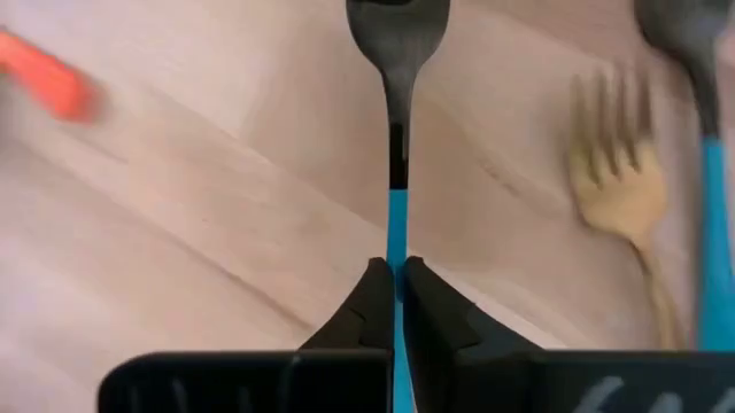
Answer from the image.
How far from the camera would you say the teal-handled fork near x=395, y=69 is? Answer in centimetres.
9.9 centimetres.

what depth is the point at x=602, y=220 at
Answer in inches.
4.5 inches.

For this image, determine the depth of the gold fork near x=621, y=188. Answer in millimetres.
111 millimetres.

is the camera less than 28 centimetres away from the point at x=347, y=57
Yes.

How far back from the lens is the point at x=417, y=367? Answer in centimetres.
8.6 centimetres.

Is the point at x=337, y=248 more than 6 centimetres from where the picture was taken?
Yes.

